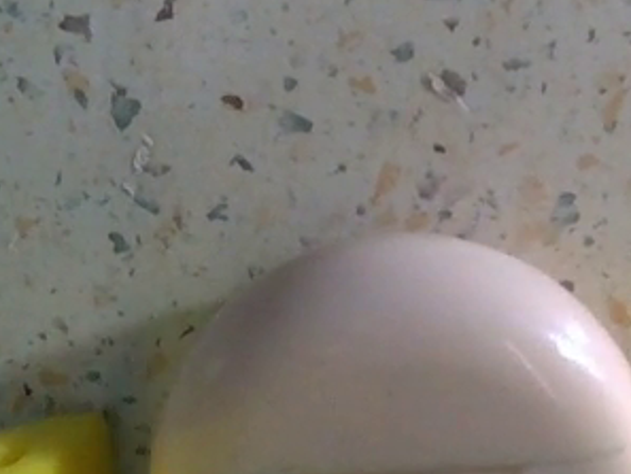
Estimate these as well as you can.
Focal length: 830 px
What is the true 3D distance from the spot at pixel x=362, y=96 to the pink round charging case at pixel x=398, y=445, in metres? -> 0.035 meters
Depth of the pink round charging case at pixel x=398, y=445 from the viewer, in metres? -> 0.073 meters
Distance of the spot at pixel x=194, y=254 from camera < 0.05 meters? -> no
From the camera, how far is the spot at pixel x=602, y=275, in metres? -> 0.089 meters
